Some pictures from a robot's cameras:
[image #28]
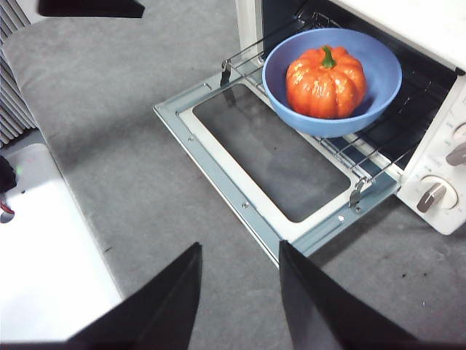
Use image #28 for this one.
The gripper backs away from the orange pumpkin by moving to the left.
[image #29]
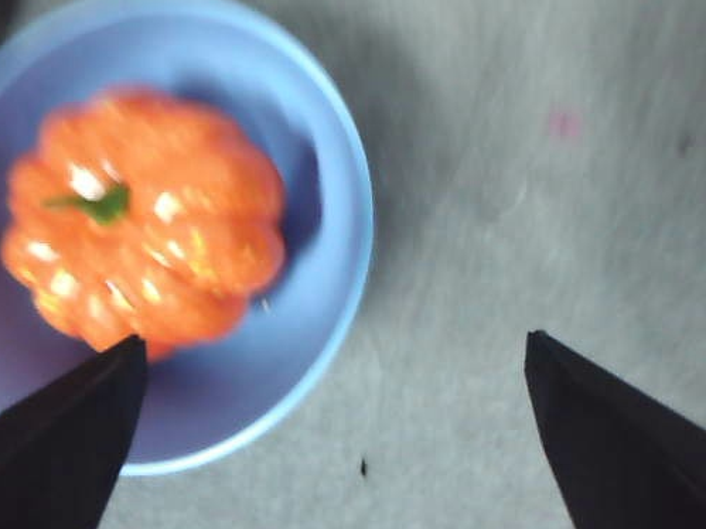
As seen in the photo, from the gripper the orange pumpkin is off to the left.
